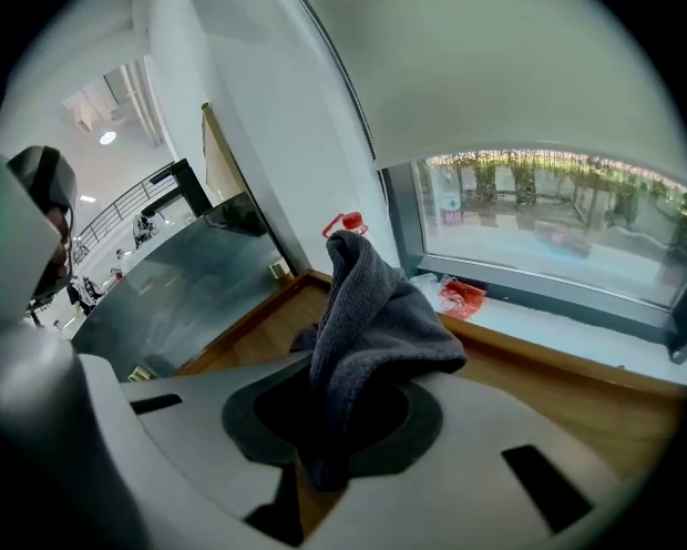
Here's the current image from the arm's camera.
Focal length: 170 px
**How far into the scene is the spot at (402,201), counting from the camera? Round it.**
0.38 m

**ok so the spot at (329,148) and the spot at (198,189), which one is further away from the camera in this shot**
the spot at (198,189)

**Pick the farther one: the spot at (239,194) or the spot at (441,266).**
the spot at (441,266)

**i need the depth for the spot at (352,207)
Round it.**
0.31 m

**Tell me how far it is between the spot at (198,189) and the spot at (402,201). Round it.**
0.49 m

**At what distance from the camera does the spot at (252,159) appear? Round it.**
0.19 m

